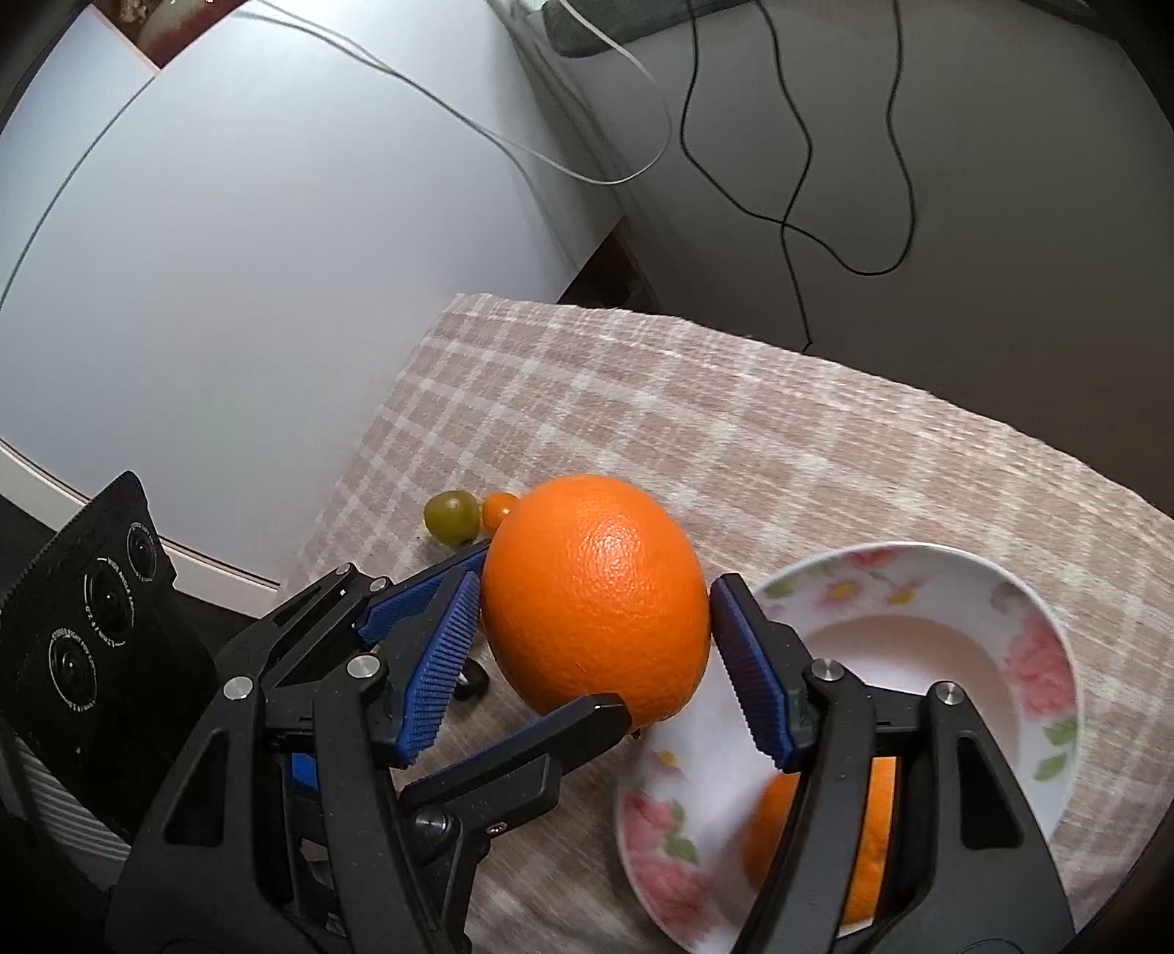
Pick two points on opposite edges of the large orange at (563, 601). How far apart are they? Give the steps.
Real span ≈ 5.7 cm
Endpoints: (482, 601), (707, 601)
Apparent span = 707 - 482 = 225 px
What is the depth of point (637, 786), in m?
0.14
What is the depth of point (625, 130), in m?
0.41
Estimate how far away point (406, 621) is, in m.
0.09
